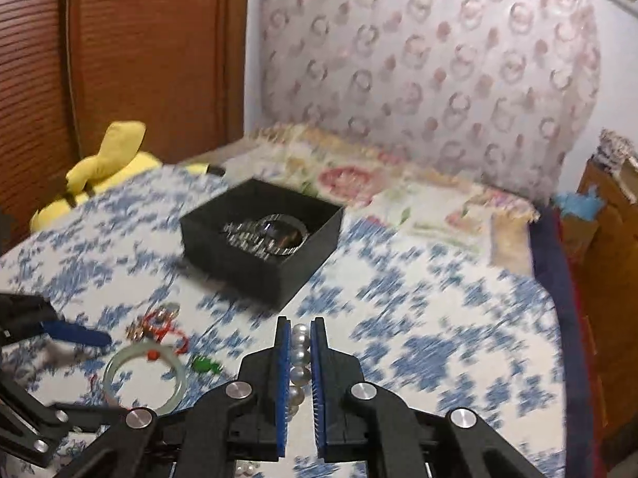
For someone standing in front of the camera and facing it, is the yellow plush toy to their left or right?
right
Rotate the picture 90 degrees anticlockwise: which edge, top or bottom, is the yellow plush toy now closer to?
bottom
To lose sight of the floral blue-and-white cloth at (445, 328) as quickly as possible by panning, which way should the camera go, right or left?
left
